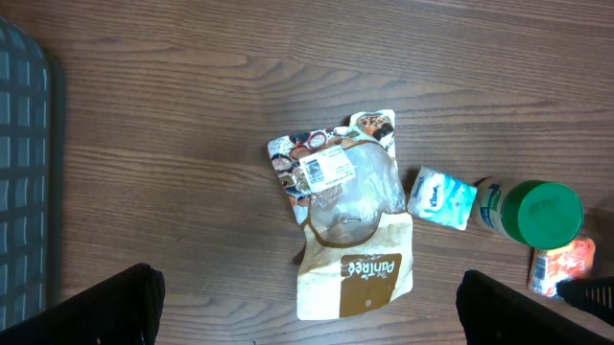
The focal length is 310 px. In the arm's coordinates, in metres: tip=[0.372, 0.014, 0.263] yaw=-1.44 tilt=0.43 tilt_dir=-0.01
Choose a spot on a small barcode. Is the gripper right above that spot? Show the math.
Small barcode: pixel (317, 177)
Where the gripper would land: (292, 197)
Offset right in the image ≈ 0.024 m
Offset up in the image ≈ 0.022 m
Image right, in the arm's axes = (cos(yaw), sin(yaw)) = (cos(-1.44), sin(-1.44)) = (0.130, -0.991)
Image up, in the arm's axes = (-sin(yaw), cos(yaw)) = (0.991, 0.130)
Move = offset right × image right + offset up × image up = 0.024 × (0.130, -0.991) + 0.022 × (0.991, 0.130) = (0.025, -0.021) m
Goal = tip + move = (0.372, 0.014) + (0.025, -0.021) = (0.397, -0.007) m
Length of the move = √(0.025² + (-0.021)²) = 0.033 m
Lined up (within 0.02 m)? 0.033 ≥ 0.02, so no
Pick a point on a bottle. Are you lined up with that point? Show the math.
Bottle: pixel (530, 210)
Where the gripper would land: (292, 197)
Offset right in the image ≈ 0.224 m
Offset up in the image ≈ -0.005 m
Image right, in the arm's axes = (cos(yaw), sin(yaw)) = (cos(-1.44), sin(-1.44)) = (0.130, -0.991)
Image up, in the arm's axes = (-sin(yaw), cos(yaw)) = (0.991, 0.130)
Move = offset right × image right + offset up × image up = 0.224 × (0.130, -0.991) + (-0.005) × (0.991, 0.130) = (0.024, -0.223) m
Goal = tip + move = (0.372, 0.014) + (0.024, -0.223) = (0.396, -0.209) m
Length of the move = √(0.024² + (-0.223)²) = 0.224 m
Lined up (within 0.02 m)? 0.224 ≥ 0.02, so no
